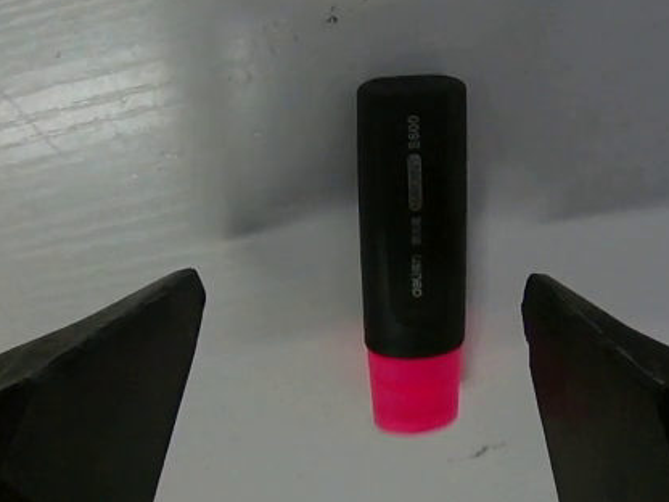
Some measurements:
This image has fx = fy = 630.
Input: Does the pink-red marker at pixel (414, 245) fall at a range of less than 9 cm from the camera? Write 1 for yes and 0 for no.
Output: 0
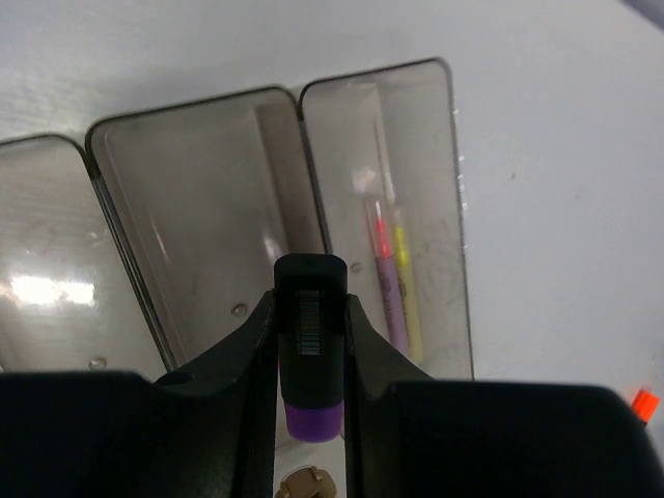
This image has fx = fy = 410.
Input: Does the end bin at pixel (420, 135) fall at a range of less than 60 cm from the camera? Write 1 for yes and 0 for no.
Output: 1
